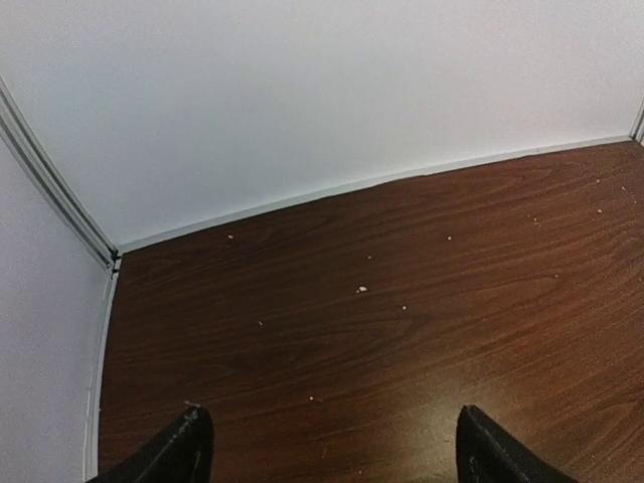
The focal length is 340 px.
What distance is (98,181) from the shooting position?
42.4 cm

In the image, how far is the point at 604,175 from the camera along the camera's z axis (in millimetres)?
477

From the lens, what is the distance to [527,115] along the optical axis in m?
0.495

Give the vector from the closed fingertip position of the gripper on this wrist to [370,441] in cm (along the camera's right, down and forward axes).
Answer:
(3.7, 12.8, 19.5)

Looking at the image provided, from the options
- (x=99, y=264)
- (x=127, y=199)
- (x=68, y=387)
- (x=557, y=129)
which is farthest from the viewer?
(x=557, y=129)

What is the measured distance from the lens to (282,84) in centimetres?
39.4

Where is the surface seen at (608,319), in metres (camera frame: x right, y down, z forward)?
(0.345, 0.084, 0.318)

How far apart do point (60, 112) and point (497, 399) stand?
63.0cm

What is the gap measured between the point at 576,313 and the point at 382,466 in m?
0.286

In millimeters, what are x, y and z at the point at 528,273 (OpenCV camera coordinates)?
(252, 27, 380)

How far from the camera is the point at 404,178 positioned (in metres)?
0.519

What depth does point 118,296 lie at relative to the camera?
0.440 meters

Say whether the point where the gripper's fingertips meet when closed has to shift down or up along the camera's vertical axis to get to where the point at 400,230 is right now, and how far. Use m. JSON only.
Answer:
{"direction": "up", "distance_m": 0.081}

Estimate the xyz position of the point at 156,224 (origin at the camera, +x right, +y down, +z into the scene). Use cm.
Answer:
(-28.9, -4.4, 51.2)

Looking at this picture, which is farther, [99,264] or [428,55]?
[99,264]

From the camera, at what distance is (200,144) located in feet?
1.409

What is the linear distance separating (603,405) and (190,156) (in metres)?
0.607

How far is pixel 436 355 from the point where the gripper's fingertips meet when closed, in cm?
27.1

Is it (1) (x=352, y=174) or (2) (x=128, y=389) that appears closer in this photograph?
(2) (x=128, y=389)

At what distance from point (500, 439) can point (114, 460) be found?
41.3 cm

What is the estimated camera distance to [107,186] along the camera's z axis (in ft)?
1.428

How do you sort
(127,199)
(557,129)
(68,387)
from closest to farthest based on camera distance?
(68,387), (127,199), (557,129)

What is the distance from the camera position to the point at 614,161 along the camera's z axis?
50.0cm

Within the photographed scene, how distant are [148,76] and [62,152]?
0.592 ft

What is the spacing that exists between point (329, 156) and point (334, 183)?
5.0 centimetres

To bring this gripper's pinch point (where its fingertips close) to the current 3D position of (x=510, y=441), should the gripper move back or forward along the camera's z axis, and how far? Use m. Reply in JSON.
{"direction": "back", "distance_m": 0.027}

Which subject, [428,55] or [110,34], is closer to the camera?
[110,34]
